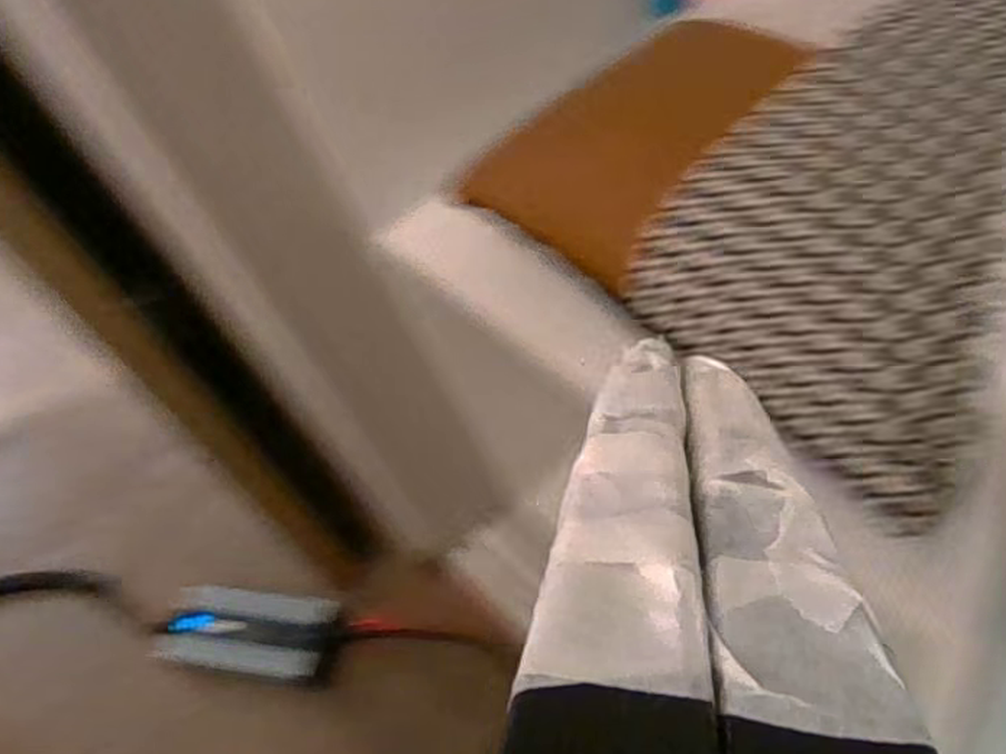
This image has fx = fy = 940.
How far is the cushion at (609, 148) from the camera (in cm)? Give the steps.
Physical size: about 20.8 cm
Edge pixels: (538, 239), (709, 22)
Apparent size = sqrt((709 - 538)^2 + (239 - 22)^2) = 276 px
Depth = focal length * physical size / apparent size = 940 * 20.8 / 276 = 70.8 cm
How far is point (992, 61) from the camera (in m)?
0.594
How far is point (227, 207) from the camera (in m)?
0.778
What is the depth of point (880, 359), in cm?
52.3
